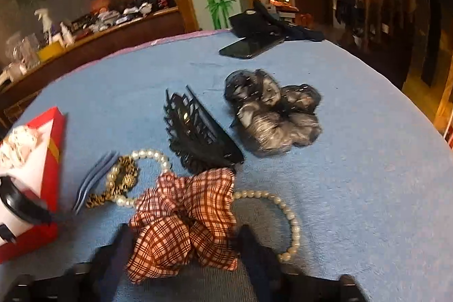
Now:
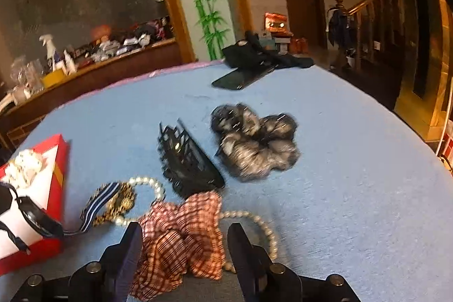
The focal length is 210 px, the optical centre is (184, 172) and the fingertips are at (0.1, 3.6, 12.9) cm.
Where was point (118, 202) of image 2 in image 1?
[119, 179]
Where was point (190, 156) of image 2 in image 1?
[200, 127]
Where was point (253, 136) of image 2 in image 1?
[274, 107]
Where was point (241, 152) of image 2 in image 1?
[260, 123]
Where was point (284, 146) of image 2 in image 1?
[307, 119]
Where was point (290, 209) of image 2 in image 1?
[313, 190]
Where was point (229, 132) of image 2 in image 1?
[248, 100]
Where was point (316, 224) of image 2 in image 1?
[340, 209]
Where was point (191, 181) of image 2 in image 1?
[203, 154]
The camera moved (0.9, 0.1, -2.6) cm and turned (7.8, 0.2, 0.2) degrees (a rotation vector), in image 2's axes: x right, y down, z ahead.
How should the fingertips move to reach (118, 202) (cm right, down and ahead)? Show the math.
In image 1: (119, 179)
Lens distortion: small
With the camera's turn undone = (119, 179) rotated by (-7.8, -0.2, -0.2) degrees = (117, 208)
Shift in y = 208 − 202 = 6 px, too small to triangulate
Depth ≈ 21.8 cm
Right of the camera ≈ -7.1 cm
Down from the camera ≈ 3.3 cm
Offset = (right, down, depth) − fingertips = (-7.1, 3.3, 21.8) − (0.1, 3.6, 12.9) = (-7.2, -0.3, 8.9) cm
Between the fingers? no
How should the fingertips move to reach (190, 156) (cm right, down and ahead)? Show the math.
In image 1: (200, 127)
Lens distortion: small
With the camera's turn undone = (200, 127) rotated by (-7.8, -0.2, -0.2) degrees = (199, 156)
Shift in x = 199 − 190 = 9 px, too small to triangulate
Depth ≈ 21.0 cm
Right of the camera = (x − centre x) × depth ÷ focal length = (190 − 184) × 21.0 ÷ 210 = 0.6 cm
Down from the camera = (y − centre y) × depth ÷ focal length = (156 − 172) × 21.0 ÷ 210 = -1.6 cm
Offset = (right, down, depth) − fingertips = (0.6, -1.6, 21.0) − (0.1, 3.6, 12.9) = (0.5, -5.2, 8.1) cm
Between the fingers? no
